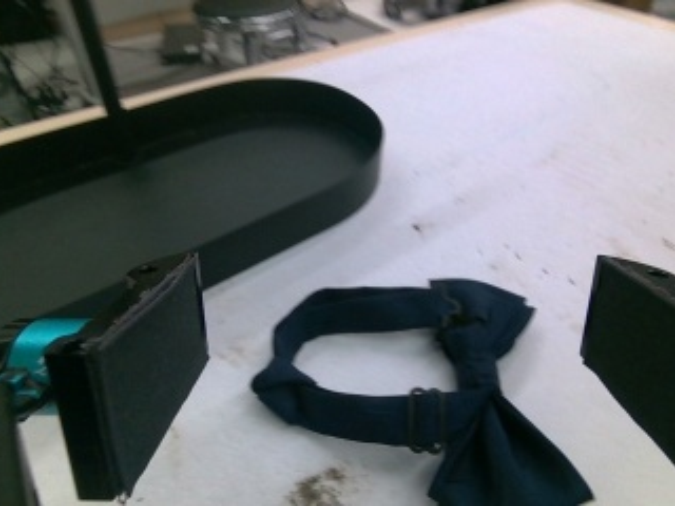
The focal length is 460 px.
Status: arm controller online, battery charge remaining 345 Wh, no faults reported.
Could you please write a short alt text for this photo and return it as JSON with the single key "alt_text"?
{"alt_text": "A dark blue bow tie lying on a white table between two black gripper fingers, with a black tray behind it"}

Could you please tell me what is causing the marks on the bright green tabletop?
The tabletop is white, not green; the marks' cause isn't clear.

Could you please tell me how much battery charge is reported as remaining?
345 Wh

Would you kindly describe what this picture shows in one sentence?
A dark blue bow tie with an adjustable strap lies on a stained white tabletop between black gripper fingers, near a black tray with a rounded end.

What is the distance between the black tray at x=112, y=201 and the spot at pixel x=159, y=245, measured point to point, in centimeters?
5.7

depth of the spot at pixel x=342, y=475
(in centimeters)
17.0

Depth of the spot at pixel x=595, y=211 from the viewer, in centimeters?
28.3

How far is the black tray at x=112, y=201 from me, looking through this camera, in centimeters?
28.9

